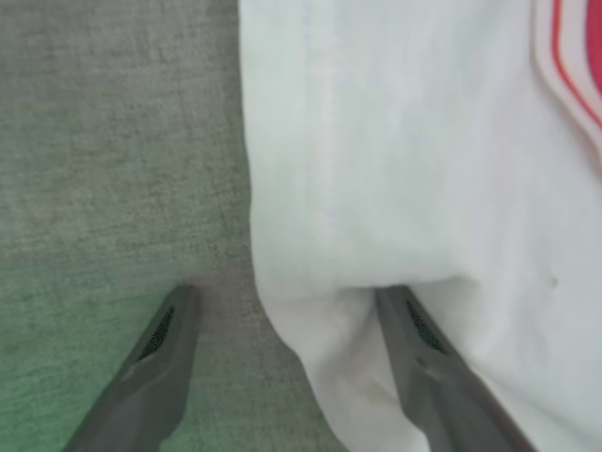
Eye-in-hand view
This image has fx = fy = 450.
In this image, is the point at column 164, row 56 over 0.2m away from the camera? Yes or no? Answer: No
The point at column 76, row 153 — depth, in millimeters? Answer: About 101mm
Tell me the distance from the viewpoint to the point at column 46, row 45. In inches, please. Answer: About 3.9in
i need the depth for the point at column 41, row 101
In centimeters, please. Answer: About 10.0cm
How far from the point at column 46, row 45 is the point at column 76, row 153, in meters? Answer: About 0.026m
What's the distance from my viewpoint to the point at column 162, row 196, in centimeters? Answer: About 10.5cm
